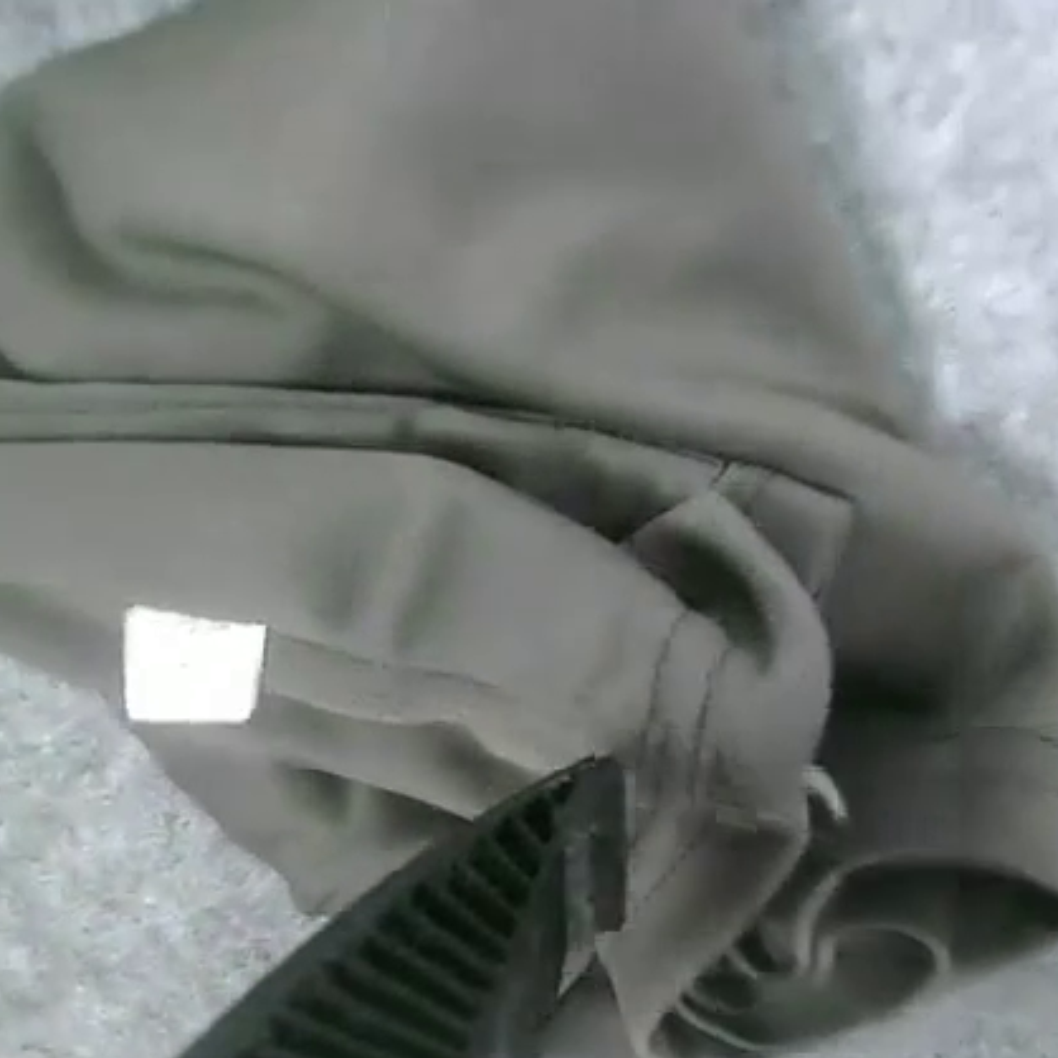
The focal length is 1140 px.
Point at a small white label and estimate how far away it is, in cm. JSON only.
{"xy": [196, 666], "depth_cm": 15.6}
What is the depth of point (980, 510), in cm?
15.8
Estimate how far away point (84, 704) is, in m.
0.186
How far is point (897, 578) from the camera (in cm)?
16.2
